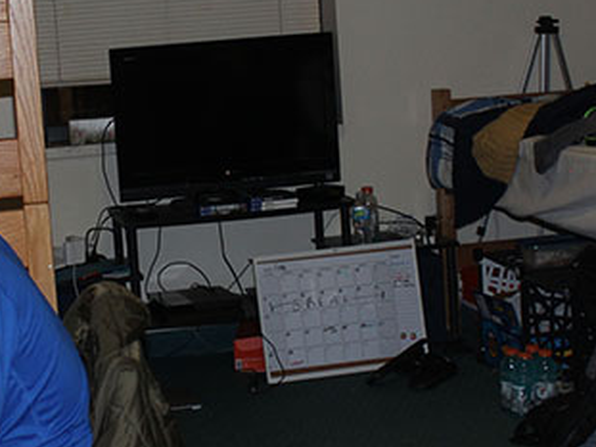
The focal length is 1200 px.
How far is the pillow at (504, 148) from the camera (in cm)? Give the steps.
Endpoints: (532, 102), (497, 182)
True span: about 33.0 cm
Span in pixels = sqrt((532 - 497)^2 + (182 - 102)^2) = 87 px
Distance = focal length * true span / span in pixels = 1200 * 33.0 / 87 = 455.2 cm
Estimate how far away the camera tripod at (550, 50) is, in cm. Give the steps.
Endpoints: (546, 14), (546, 94)
True span: about 34.5 cm
Span in pixels = 94 - 14 = 80 px
Distance = focal length * true span / span in pixels = 1200 * 34.5 / 80 = 517.5 cm
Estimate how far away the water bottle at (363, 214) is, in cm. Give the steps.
Endpoints: (365, 185), (365, 242)
True span: about 23.9 cm
Span in pixels = 242 - 185 = 57 px
Distance = focal length * true span / span in pixels = 1200 * 23.9 / 57 = 503.2 cm
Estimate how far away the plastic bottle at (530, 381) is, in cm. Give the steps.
Endpoints: (528, 345), (528, 411)
True span: about 21.0 cm
Span in pixels = 411 - 345 = 66 px
Distance = focal length * true span / span in pixels = 1200 * 21.0 / 66 = 381.8 cm
